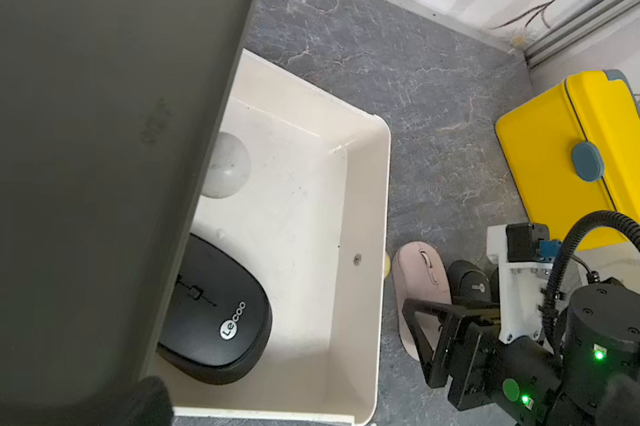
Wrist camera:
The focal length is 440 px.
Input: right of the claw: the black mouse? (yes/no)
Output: No.
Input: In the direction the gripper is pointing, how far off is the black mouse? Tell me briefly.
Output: Approx. 4.5 inches.
